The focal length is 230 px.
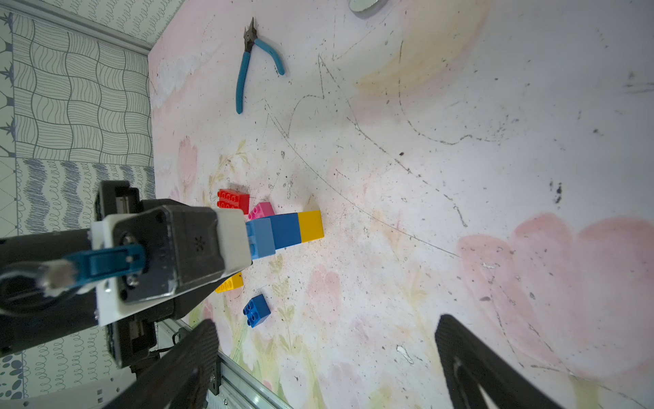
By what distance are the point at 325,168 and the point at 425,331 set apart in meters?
0.183

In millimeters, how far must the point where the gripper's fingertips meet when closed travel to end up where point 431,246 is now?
142

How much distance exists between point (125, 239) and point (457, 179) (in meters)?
0.213

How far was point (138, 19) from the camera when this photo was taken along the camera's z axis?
0.604m

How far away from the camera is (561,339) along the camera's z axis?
152 mm

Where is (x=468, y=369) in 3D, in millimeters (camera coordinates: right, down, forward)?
(48, 53, 77)

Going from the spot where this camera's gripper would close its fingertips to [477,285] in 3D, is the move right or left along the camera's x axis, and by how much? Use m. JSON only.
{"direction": "right", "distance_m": 0.121}

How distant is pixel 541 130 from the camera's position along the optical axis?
155 mm

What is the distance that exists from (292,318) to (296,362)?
0.184 ft

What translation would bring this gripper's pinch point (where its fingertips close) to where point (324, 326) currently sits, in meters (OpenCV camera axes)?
(0.000, 0.095, 0.188)

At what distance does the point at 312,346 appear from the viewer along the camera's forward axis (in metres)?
0.297

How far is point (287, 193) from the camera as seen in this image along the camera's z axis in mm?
318

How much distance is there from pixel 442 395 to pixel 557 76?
24.4cm

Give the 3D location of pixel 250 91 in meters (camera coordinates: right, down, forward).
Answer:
(-0.115, -0.160, 0.362)

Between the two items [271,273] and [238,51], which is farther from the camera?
[238,51]

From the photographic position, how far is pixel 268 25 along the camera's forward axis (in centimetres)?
33.1

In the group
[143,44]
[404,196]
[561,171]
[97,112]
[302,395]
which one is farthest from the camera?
[143,44]

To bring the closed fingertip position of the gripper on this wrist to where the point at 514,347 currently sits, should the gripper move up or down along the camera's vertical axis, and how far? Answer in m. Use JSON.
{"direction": "down", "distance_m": 0.050}

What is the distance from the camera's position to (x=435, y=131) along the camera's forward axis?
0.643 ft

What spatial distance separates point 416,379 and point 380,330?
4.7 cm

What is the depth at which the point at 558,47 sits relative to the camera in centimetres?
14.8

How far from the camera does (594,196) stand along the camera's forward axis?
0.141 meters

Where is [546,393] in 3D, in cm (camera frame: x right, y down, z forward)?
(15.3, 12.4, 15.7)

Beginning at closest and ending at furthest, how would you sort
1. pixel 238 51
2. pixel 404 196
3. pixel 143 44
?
1. pixel 404 196
2. pixel 238 51
3. pixel 143 44

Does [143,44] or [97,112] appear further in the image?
[143,44]

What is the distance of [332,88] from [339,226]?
0.147m
